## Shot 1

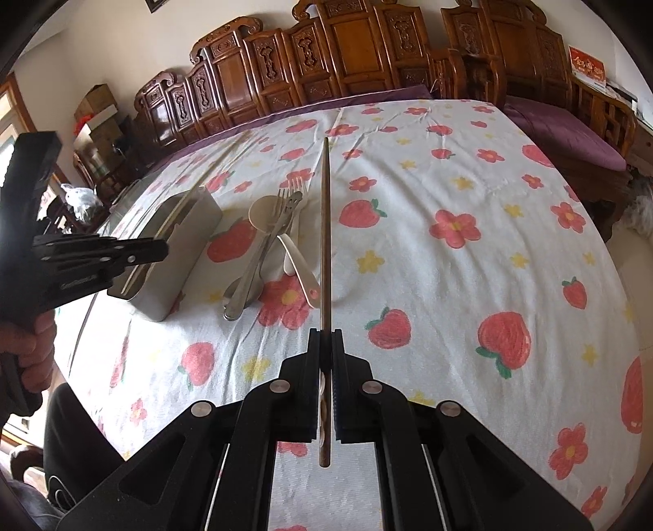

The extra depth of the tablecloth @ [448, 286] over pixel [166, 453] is 14.9 cm.
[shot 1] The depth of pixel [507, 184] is 24.6 cm.
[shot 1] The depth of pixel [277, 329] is 21.8 cm.
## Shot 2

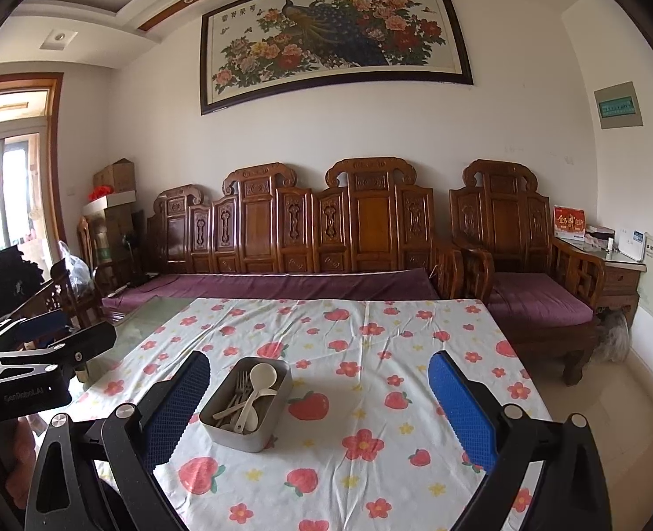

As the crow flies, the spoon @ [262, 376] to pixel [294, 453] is 18.8 cm.
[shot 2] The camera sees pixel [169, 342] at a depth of 71.0 cm.
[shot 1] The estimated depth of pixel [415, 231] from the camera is 24.1 cm.
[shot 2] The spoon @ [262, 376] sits 51.5 cm from the camera.
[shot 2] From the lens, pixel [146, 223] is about 188.2 cm away.
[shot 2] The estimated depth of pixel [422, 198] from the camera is 141.6 cm.
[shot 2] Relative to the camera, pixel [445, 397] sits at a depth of 9.2 cm.
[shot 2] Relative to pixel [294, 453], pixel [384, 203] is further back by 110.5 cm.
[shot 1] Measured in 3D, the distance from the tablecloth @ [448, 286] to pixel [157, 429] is 31.6 cm.
